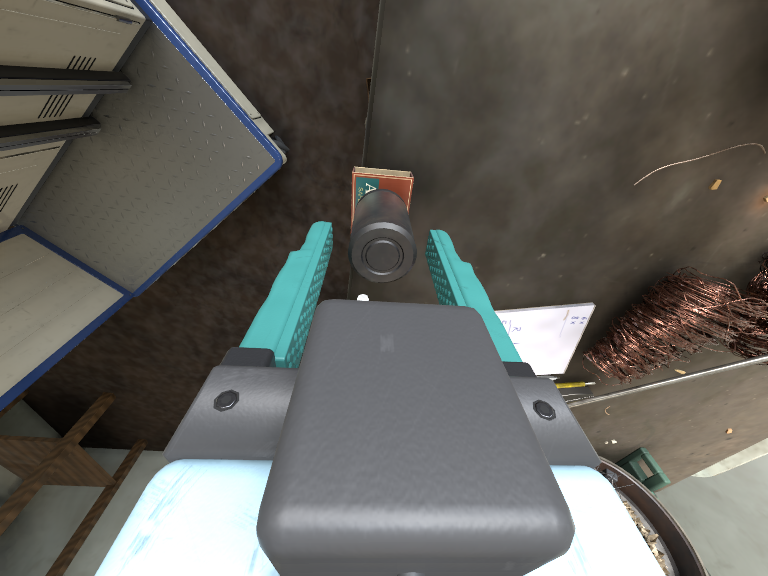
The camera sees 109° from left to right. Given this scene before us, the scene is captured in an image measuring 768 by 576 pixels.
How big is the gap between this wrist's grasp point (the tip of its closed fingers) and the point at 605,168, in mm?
159

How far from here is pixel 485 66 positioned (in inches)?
5.91

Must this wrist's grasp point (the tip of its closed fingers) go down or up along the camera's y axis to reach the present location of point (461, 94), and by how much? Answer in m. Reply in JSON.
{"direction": "up", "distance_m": 0.081}

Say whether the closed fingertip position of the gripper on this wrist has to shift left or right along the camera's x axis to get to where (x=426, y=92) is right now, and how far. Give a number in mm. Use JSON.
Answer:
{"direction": "right", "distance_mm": 26}

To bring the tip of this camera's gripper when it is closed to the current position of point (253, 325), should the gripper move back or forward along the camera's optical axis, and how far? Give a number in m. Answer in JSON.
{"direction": "back", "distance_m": 0.079}

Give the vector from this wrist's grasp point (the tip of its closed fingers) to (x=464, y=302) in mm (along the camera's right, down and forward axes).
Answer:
(34, 35, -59)

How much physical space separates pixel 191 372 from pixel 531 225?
1775 millimetres

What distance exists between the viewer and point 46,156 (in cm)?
64.2

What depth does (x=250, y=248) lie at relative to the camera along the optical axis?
3.425 feet

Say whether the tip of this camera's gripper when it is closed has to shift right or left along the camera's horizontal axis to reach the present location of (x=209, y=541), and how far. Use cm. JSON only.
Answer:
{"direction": "left", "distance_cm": 2.2}

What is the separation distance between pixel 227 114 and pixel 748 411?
3.548 feet

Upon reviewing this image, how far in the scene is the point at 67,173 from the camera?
72.5cm

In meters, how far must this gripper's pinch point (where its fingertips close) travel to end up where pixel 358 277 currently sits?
0.070

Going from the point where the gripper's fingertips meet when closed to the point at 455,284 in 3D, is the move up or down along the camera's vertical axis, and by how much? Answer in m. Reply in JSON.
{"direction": "down", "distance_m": 0.028}

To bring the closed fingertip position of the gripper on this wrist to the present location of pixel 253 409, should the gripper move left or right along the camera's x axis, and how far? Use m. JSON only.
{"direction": "left", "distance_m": 0.024}

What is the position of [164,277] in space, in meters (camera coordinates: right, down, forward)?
(-0.888, -0.043, 1.113)

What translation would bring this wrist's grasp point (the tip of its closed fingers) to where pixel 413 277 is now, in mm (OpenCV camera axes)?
(27, 21, 65)

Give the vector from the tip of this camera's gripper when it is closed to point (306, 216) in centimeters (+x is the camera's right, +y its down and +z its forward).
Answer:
(-27.2, -22.4, 80.8)

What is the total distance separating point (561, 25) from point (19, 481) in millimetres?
2971

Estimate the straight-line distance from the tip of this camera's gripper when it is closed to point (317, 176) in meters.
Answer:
0.830
